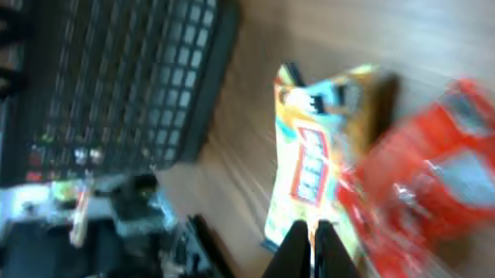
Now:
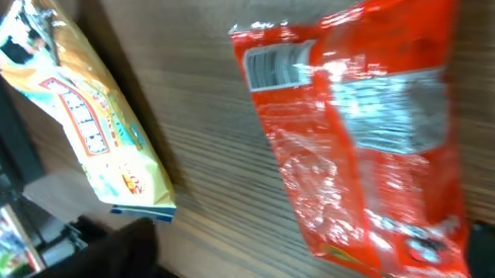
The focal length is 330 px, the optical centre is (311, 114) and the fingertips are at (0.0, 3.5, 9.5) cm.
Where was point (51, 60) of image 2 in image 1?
[337, 123]
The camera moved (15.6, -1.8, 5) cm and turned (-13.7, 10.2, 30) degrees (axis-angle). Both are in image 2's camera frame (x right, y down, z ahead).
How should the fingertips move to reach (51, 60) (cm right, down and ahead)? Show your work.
In image 1: (337, 123)
Lens distortion: small
Corrected for the turn = (337, 123) rotated by (13.7, -10.2, -30) degrees = (261, 47)
Parallax in x = 261 − 51 = 210 px
Pixels from centre = 261 − 311 = -50 px
Depth = (focal length × move right − pixels from centre × move ahead) / parallax = (330 × 15.6 − (-50) × 5) / 210 = (5148 − (-250)) / 210 = 5398 / 210 = 25.7 cm
Right of the camera ≈ -20.6 cm
Down from the camera ≈ -4.3 cm
From the fingertips = (right, down, depth) − fingertips = (-20.6, -4.3, 25.7) − (0.0, 3.5, 9.5) = (-20.6, -7.8, 16.2) cm
Would the fingertips close on that exact spot? no
